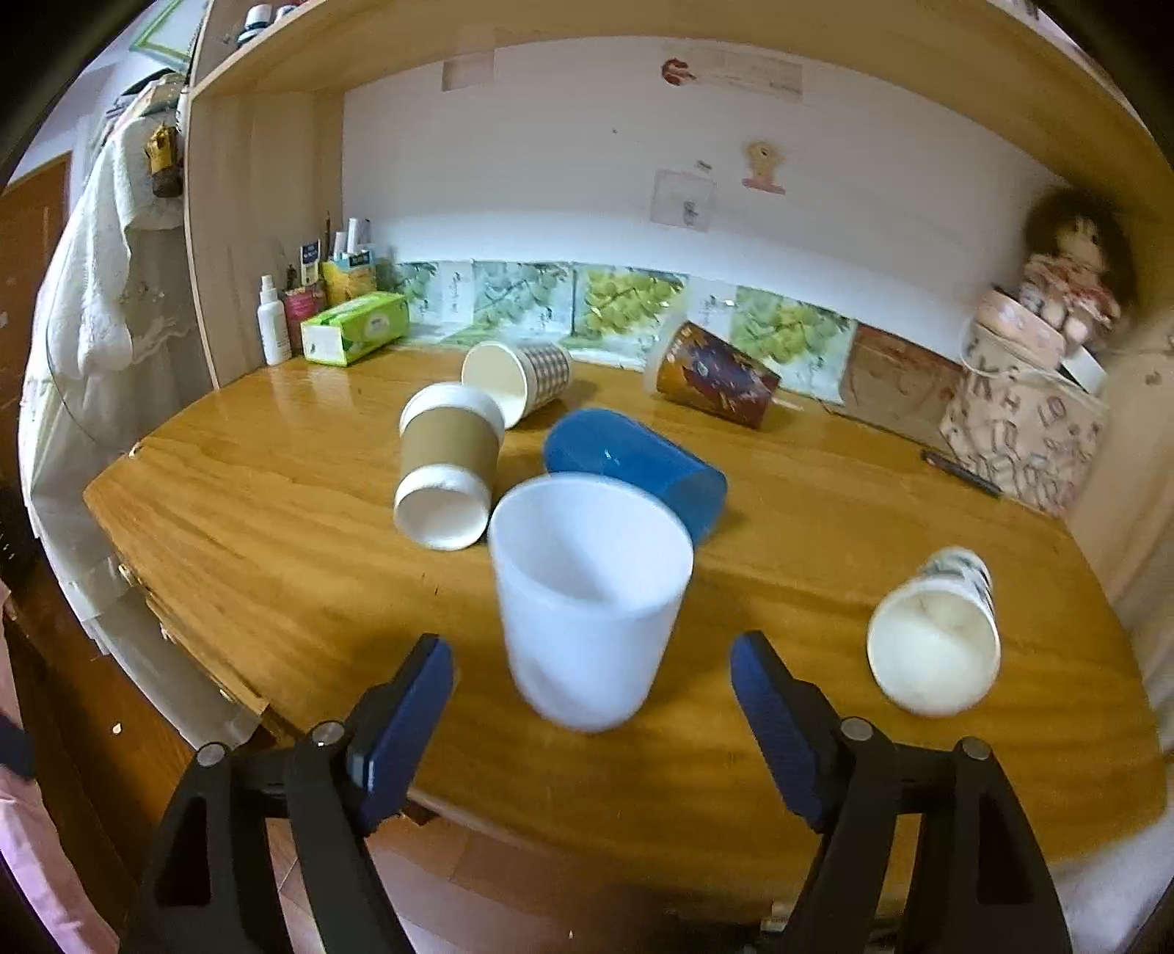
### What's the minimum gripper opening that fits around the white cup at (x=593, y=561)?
2 inches

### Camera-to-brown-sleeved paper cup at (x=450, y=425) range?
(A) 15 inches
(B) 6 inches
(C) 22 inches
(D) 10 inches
D

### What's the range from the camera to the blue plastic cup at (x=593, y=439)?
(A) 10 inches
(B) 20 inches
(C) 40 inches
A

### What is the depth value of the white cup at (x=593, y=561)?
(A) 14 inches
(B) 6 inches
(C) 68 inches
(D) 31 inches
B

